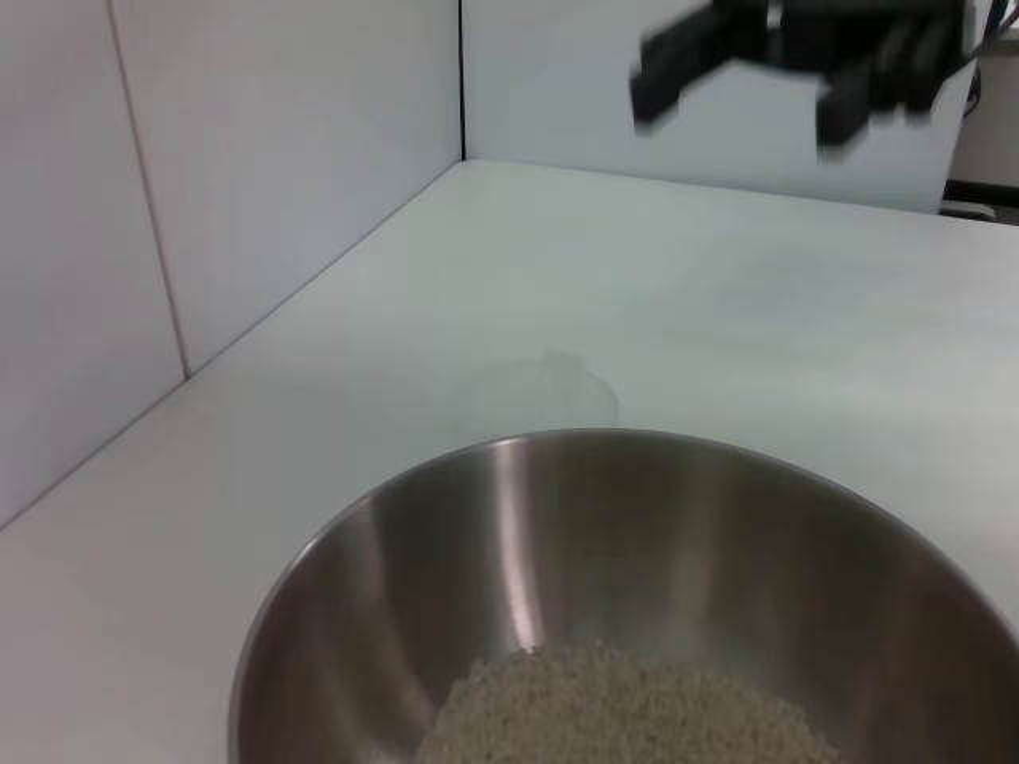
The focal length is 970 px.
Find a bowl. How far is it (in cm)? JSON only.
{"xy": [656, 545], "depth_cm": 37.8}
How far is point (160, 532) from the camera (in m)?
0.452
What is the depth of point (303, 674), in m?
0.298
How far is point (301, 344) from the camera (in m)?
0.594
